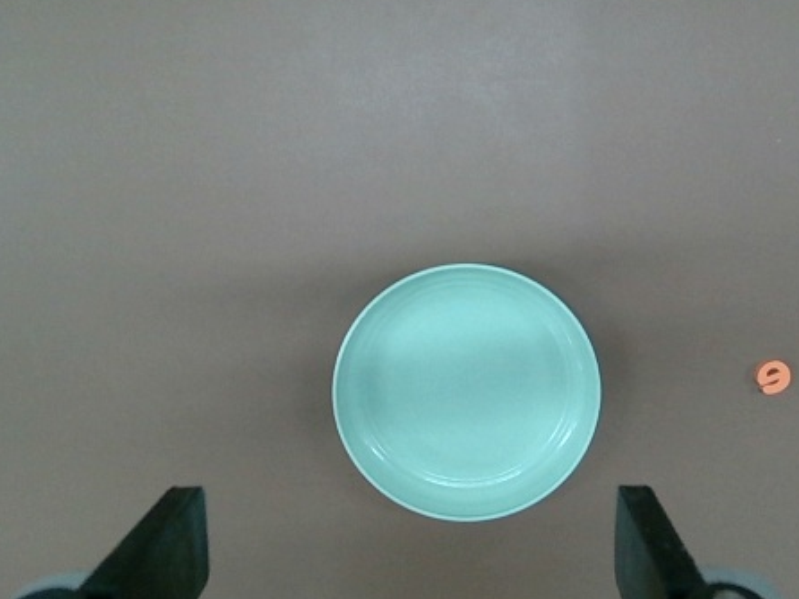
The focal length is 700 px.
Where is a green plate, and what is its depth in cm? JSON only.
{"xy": [464, 384], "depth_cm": 53.0}
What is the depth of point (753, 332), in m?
0.531
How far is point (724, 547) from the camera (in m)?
0.553
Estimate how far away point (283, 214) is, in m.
0.519
